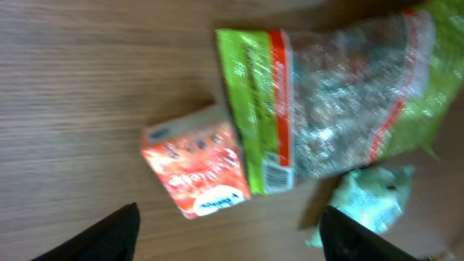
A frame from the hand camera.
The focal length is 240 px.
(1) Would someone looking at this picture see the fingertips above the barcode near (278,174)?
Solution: No.
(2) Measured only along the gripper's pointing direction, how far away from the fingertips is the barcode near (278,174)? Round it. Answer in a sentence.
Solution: In the gripper's forward direction, the gap from the tips to the barcode near (278,174) measures 8 centimeters.
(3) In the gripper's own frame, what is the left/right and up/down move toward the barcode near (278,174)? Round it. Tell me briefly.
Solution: You'd move 4 centimeters right and 3 centimeters down.
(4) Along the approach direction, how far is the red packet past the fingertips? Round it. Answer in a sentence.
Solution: The fingertips would draw level with the red packet after a forward move of 5 centimeters.
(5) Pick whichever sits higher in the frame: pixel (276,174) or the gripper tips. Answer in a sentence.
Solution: In the frame, pixel (276,174) appears higher than the gripper tips.
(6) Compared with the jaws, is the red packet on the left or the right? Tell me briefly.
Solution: The red packet is positioned to the gripper's left.
